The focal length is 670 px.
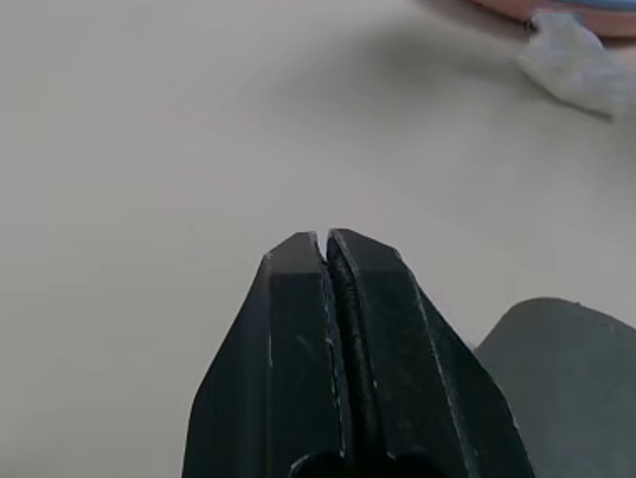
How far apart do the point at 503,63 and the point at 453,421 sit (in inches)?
13.08

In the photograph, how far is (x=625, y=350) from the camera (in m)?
0.17

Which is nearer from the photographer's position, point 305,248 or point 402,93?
point 305,248

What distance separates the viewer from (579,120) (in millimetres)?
327

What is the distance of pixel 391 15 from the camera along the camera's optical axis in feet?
1.28

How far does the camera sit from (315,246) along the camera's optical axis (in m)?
0.09

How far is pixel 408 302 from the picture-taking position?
2.97 inches

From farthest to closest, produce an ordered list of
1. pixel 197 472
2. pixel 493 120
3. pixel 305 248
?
pixel 493 120 → pixel 305 248 → pixel 197 472

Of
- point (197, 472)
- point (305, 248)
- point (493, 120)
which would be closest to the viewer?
point (197, 472)

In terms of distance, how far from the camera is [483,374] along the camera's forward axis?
7.0 centimetres

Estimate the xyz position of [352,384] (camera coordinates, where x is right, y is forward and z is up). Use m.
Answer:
(0.003, 0.068, -0.015)

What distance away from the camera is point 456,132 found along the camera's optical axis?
0.31 metres

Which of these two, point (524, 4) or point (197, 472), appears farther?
point (524, 4)

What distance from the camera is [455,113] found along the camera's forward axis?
12.53 inches

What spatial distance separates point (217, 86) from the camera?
1.004 feet

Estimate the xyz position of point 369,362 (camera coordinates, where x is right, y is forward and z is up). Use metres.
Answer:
(0.005, 0.067, -0.012)

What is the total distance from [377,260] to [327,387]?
2.2 centimetres

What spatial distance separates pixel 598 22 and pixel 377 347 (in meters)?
0.38

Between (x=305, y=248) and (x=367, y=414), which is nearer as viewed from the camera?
(x=367, y=414)

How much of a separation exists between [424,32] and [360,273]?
329mm

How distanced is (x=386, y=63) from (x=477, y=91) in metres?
0.05

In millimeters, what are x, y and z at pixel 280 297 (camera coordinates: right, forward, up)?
(-4, 74, -6)
